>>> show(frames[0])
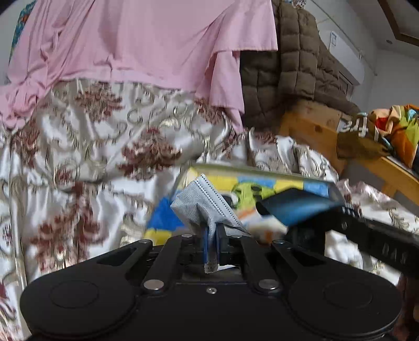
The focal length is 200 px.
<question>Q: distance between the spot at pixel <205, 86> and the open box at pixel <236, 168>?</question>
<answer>about 48.6 centimeters</answer>
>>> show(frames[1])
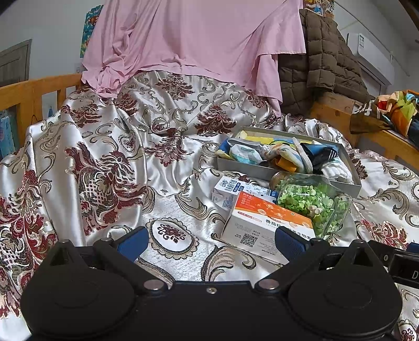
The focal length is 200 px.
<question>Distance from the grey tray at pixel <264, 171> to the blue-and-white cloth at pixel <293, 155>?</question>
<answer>about 7.5 centimeters</answer>
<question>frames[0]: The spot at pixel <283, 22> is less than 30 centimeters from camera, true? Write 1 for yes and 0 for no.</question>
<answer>0</answer>
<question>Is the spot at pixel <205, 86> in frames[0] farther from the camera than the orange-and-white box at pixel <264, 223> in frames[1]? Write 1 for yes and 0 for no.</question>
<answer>1</answer>
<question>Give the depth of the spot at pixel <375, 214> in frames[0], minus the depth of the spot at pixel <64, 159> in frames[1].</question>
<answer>9.7 centimeters</answer>
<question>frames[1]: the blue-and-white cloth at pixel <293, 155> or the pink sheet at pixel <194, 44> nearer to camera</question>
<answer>the blue-and-white cloth</answer>
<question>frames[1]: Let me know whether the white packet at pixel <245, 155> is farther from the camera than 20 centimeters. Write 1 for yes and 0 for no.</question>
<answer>1</answer>
